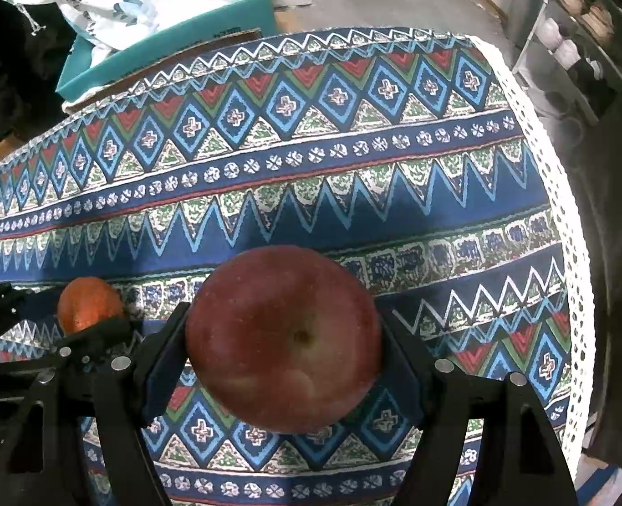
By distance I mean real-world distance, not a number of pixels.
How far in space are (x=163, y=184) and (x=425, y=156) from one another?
0.18 metres

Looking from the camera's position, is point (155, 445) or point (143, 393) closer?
point (143, 393)

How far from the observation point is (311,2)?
72.0cm

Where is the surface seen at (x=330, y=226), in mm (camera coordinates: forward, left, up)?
(163, -12, 15)

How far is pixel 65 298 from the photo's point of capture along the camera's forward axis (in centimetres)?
12.0

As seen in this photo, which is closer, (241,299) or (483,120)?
(241,299)

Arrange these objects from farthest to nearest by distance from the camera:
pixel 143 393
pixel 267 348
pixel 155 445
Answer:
pixel 155 445, pixel 267 348, pixel 143 393

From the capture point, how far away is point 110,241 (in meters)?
0.17

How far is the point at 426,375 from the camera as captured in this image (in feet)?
0.25

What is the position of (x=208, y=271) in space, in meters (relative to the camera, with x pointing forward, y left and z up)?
(0.162, 0.062, -0.012)

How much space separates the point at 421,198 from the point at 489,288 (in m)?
0.07

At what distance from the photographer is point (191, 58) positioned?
17.3 centimetres

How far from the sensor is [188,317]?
0.10 meters

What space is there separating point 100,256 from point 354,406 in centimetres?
19.5

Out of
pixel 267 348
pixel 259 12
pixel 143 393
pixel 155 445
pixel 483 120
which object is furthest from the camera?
pixel 259 12

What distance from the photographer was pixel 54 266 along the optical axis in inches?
6.50

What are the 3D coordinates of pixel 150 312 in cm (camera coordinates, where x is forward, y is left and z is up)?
(15.9, 10.3, -4.0)

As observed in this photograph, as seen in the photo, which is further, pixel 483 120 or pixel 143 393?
pixel 483 120

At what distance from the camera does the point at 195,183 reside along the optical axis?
17.3 cm

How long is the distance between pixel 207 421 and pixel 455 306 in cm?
15.7

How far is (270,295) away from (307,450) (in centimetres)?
10.9

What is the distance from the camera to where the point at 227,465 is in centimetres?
12.9

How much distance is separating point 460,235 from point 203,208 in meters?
0.16
